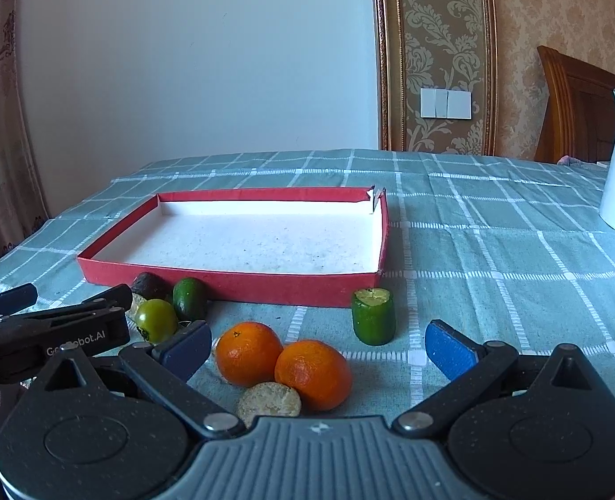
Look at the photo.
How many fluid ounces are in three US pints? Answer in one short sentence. Three US pints equal 48 US fluid ounces.
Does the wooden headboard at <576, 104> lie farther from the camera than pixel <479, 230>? yes
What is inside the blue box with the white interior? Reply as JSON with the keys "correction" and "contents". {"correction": "The box is red on the outside, not blue", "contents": "nothing, it looks empty"}
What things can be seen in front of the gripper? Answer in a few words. Shallow box, two orange fruits, green and brown pieces
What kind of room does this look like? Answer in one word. Bedroom
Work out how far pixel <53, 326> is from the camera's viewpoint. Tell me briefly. About 12.6 cm.
